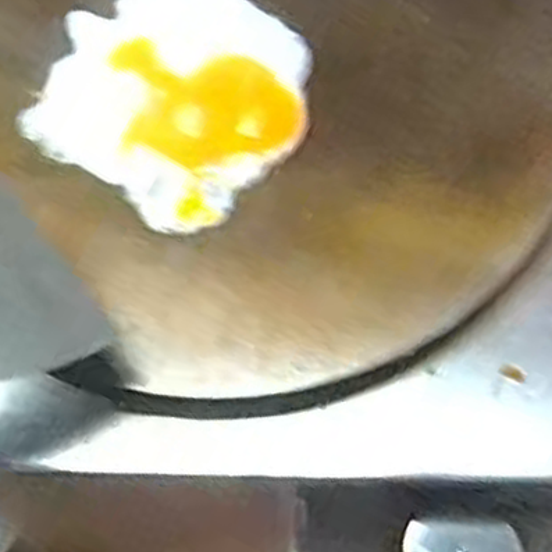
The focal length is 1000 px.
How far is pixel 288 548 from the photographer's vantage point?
0.602 metres

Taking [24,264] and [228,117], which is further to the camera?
[228,117]

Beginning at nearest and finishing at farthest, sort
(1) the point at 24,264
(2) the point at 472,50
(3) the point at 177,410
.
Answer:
1. (1) the point at 24,264
2. (3) the point at 177,410
3. (2) the point at 472,50

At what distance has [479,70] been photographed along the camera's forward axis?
0.535 m

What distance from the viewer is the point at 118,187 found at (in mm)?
508

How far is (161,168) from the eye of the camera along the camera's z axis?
50.6 cm

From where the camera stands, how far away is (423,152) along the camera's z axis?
511 mm

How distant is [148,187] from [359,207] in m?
0.107

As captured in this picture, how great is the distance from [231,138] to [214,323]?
0.315ft

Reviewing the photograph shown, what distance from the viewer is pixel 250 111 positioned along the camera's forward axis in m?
0.513

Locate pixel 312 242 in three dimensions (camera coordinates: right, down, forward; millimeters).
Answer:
(18, -17, 496)

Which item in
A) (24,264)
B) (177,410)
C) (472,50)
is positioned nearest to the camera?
(24,264)

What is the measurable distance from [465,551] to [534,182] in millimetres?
197

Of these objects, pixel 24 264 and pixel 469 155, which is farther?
pixel 469 155

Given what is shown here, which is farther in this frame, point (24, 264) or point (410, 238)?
point (410, 238)

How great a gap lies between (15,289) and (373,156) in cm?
19.1

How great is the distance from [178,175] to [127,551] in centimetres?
25.0

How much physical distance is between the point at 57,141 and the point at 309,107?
5.18 inches

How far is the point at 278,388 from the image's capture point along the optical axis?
0.475 metres

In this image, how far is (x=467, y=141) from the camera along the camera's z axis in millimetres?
514

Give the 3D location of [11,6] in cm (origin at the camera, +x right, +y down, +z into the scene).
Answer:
(-14.3, -14.6, 53.7)

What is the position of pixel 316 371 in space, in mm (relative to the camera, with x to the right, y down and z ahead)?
(19, 46, 475)

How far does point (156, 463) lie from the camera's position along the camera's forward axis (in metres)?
0.499
